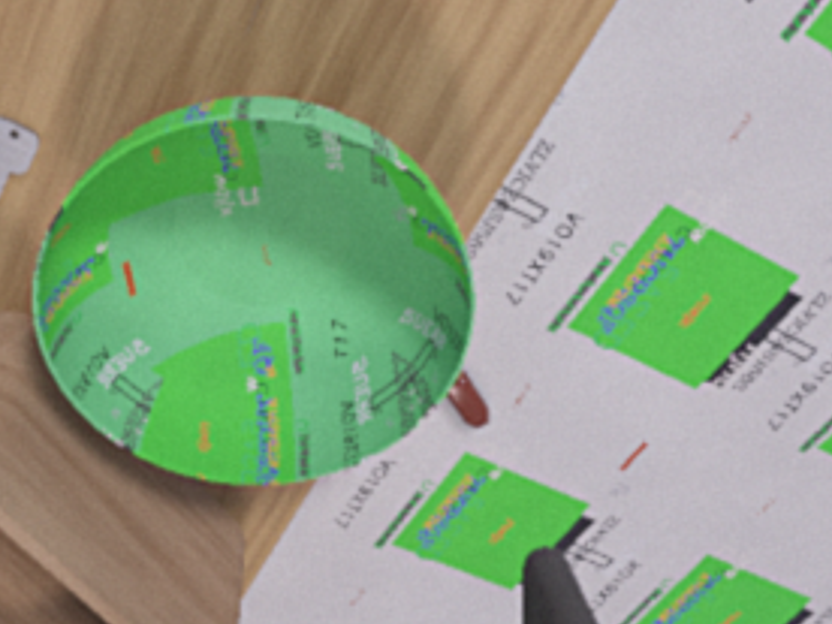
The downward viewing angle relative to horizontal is 56°.
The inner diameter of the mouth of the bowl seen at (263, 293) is 6 in.
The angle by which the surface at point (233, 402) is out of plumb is 32°.
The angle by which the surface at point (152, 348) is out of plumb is 40°.
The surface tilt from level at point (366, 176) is 40°.
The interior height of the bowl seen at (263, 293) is 3 in.
